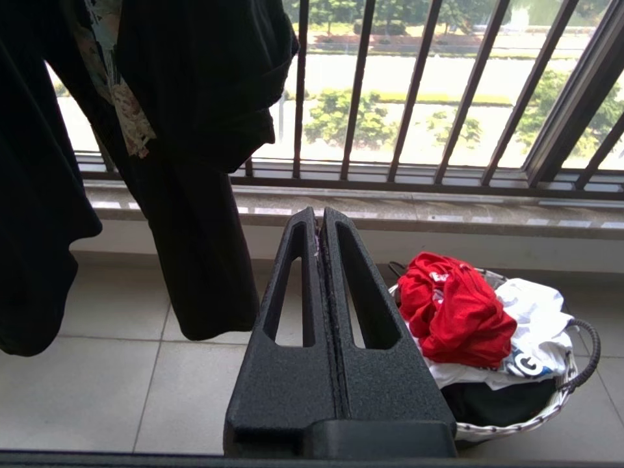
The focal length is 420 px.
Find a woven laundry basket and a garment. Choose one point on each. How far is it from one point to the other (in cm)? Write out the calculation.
Woven laundry basket: at (486, 431), depth ~ 64.8 cm
Garment: at (460, 325), depth ~ 68.0 cm
Gap in the image plane ~ 16.0 cm
Depth gap = 68.0 - 64.8 = 3.2 cm
Total distance = sqrt(gap in the image plane**2 + depth gap**2) = sqrt(16.0**2 + 3.2**2) = 16.3 cm
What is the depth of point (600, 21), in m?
0.969
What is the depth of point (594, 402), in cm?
111.7
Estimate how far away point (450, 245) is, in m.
1.247
